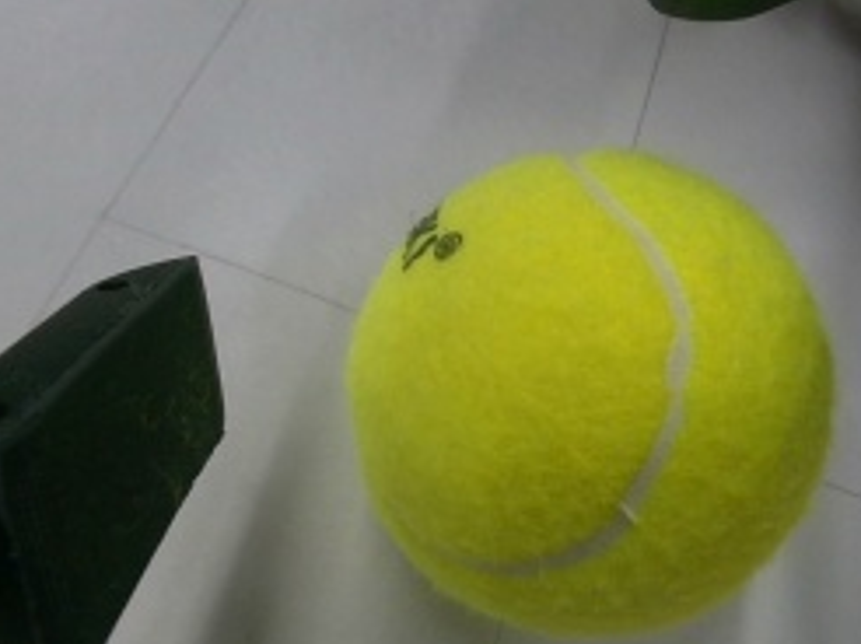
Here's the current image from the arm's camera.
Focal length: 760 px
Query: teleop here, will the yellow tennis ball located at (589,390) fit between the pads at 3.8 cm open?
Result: No.
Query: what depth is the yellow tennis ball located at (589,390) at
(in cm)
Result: Approximately 7.9 cm.
